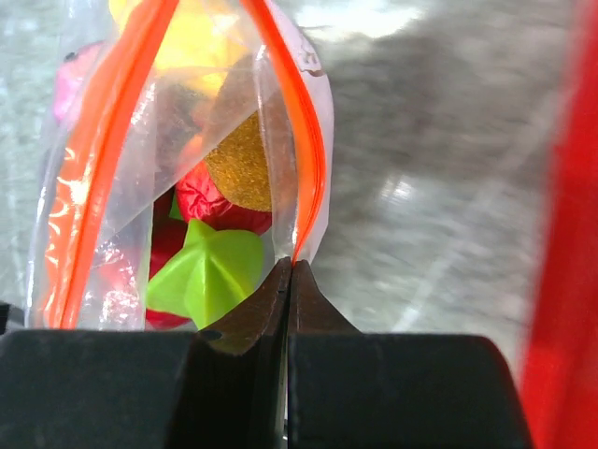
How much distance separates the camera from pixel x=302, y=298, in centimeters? around 10.0 cm
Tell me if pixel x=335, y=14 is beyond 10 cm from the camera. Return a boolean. true
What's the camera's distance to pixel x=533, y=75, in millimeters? around 164 mm
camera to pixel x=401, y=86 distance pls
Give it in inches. around 7.5 in
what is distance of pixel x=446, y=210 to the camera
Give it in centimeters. around 20.4 cm
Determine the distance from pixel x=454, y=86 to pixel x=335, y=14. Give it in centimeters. around 7.2 cm
